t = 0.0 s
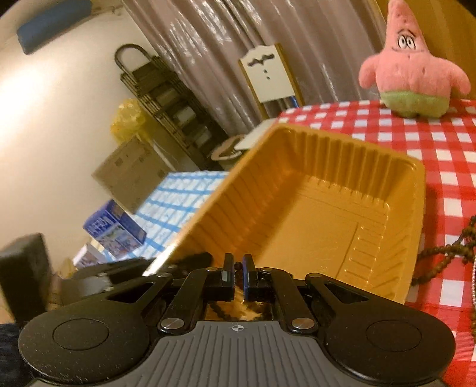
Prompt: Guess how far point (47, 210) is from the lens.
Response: Around 137.5 centimeters.

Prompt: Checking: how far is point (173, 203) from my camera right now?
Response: Point (173, 203) sits about 122.6 centimeters away.

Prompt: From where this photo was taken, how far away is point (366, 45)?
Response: I'd say 84.6 centimeters.

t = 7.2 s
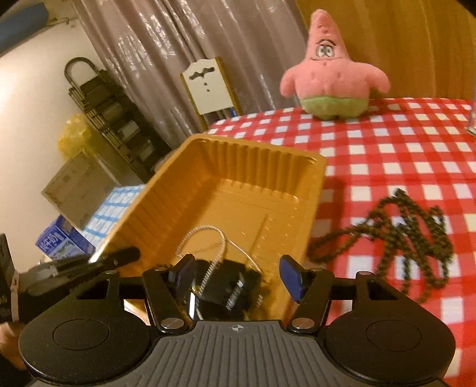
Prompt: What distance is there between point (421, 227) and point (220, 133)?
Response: About 53.0 centimeters.

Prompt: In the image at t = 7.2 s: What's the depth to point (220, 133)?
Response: It's about 59.7 centimeters away.

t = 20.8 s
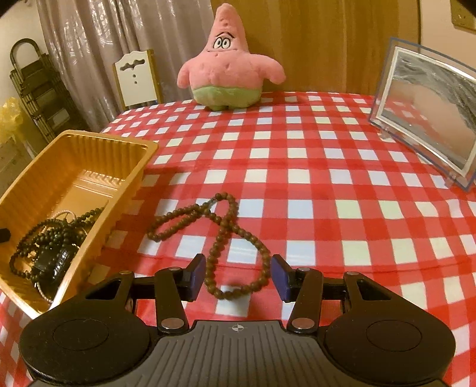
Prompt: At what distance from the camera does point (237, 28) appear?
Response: Around 35.8 centimeters.

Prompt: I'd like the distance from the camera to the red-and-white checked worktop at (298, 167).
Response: I'd say 28.8 centimeters.

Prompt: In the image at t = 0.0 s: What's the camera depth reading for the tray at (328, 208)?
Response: Estimated at 26.9 centimeters.

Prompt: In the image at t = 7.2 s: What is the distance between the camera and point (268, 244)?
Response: Estimated at 27.9 centimeters.

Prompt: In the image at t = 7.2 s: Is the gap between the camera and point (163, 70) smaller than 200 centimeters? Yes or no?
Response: Yes

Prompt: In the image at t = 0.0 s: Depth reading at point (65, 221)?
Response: I'd estimate 150.5 centimeters.

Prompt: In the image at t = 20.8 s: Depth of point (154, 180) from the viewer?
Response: The depth is 32.2 centimeters.

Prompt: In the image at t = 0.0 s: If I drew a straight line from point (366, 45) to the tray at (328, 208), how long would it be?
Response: I'd say 123.4 centimeters.

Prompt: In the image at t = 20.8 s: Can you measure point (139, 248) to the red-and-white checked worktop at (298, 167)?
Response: Around 22.5 centimeters.

